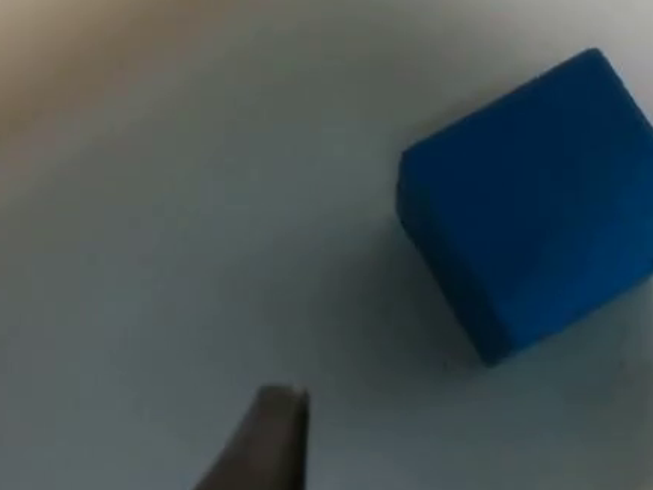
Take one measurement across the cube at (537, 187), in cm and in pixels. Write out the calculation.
Physical size ≈ 4.7 cm
Opposite edges: (487, 105), (606, 302)
Size in the image = √((606 - 487)² + (302 - 105)²) = 230 px
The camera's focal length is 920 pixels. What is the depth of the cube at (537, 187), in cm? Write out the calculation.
Depth = focal length × physical size / size in the image = 920 × 4.7 / 230 = 18.8 cm
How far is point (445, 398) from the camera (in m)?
0.23
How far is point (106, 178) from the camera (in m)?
0.25
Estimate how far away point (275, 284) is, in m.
0.24
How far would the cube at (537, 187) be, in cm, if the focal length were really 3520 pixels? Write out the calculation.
Depth = focal length × physical size / size in the image = 3520 × 4.7 / 230 = 71.9 cm
